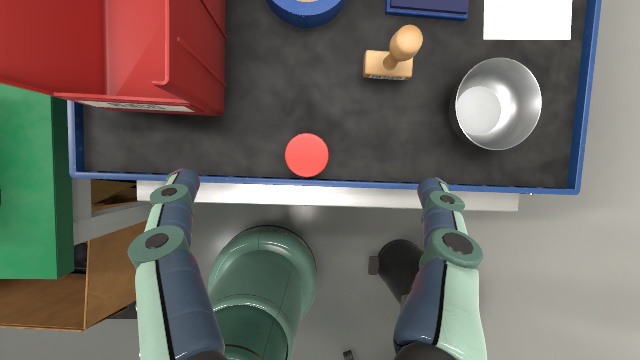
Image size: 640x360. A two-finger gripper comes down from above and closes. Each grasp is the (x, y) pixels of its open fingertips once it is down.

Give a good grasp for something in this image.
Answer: [[388, 22], [411, 80]]

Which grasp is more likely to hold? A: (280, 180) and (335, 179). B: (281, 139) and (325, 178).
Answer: B

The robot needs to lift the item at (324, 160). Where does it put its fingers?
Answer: [[277, 151], [335, 159]]

